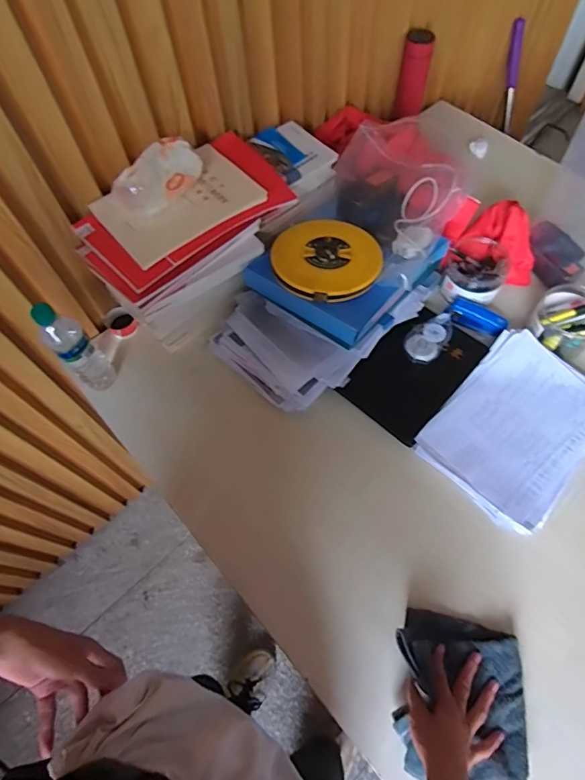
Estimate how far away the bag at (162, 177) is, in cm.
71.3
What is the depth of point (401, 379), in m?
0.840
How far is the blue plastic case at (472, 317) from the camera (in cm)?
91.9
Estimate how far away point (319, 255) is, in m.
0.776
